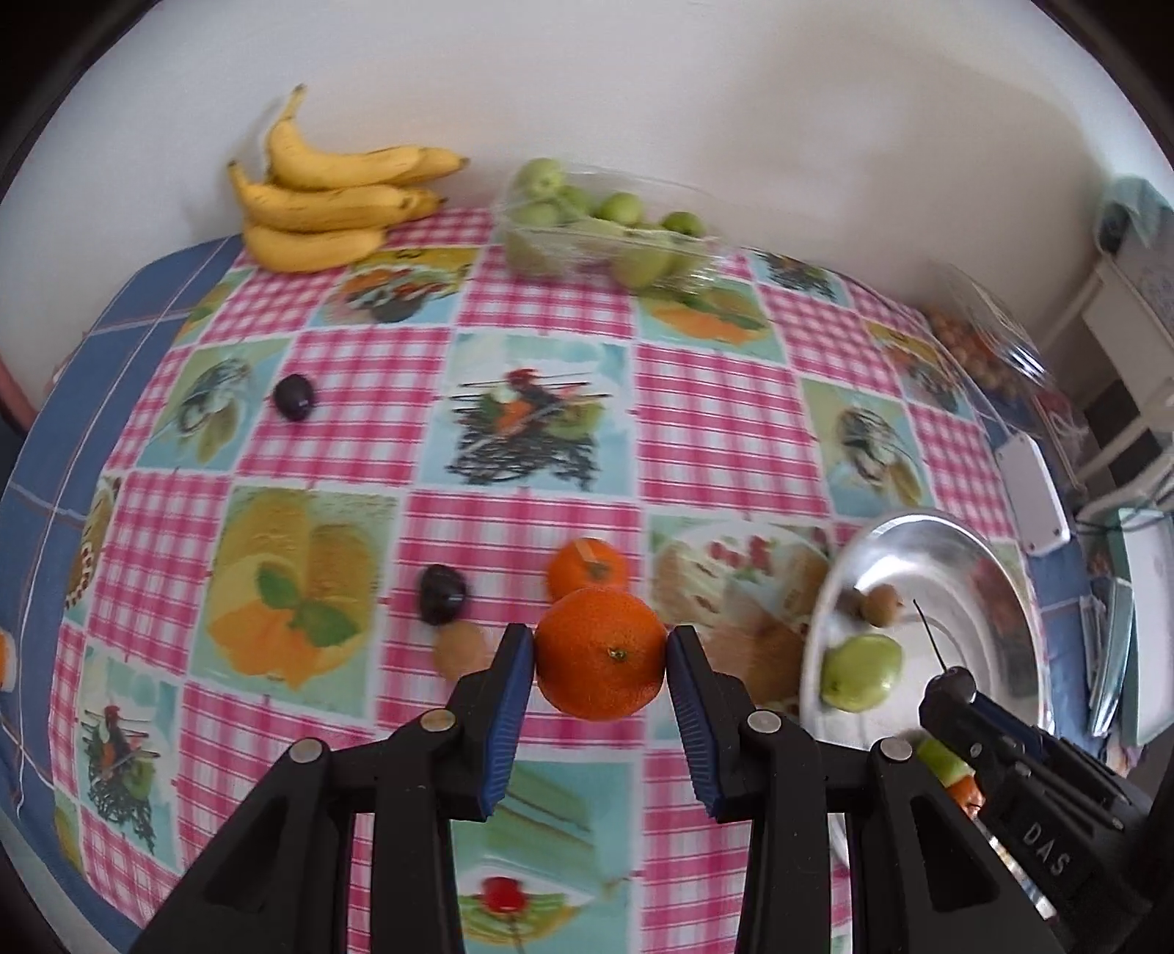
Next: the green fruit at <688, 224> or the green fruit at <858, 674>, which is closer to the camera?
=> Pretty sure it's the green fruit at <858, 674>.
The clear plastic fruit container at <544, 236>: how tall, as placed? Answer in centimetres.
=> Its top is 5.6 centimetres up.
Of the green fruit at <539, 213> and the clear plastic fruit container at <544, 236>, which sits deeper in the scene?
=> My answer is the green fruit.
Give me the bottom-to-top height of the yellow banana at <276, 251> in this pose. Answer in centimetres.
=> I'd say 4.1 centimetres.
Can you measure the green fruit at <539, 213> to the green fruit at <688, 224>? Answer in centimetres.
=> roughly 12.8 centimetres
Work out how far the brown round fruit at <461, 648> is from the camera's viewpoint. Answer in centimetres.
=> About 17.4 centimetres from the camera.
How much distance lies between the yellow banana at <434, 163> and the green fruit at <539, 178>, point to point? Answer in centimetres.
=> Just about 10.9 centimetres.
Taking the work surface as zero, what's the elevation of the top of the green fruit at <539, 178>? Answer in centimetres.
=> It reaches 7.0 centimetres.
